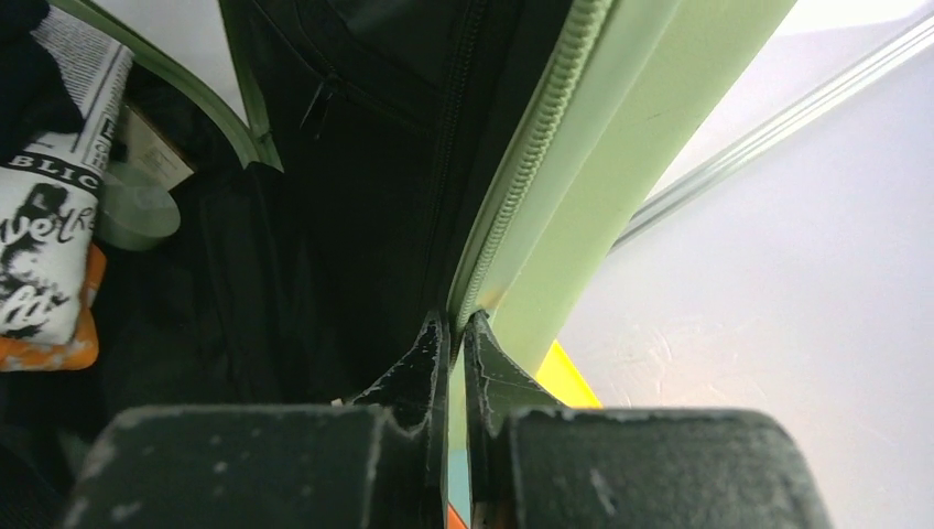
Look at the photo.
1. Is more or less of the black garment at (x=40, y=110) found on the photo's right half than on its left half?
less
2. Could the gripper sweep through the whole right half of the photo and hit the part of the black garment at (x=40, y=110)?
no
